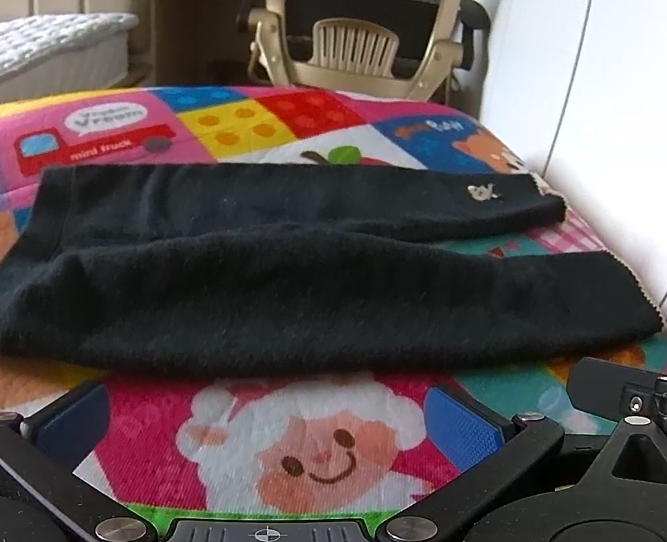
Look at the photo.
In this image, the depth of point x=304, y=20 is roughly 105.5cm.
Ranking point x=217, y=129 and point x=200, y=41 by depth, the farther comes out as point x=200, y=41.
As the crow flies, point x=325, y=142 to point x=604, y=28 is 43.8cm.
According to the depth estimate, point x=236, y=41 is 167.2cm from the camera.
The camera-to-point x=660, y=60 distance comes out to 43.3cm.
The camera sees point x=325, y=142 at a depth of 49.7cm.
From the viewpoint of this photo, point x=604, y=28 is 54.8cm away.
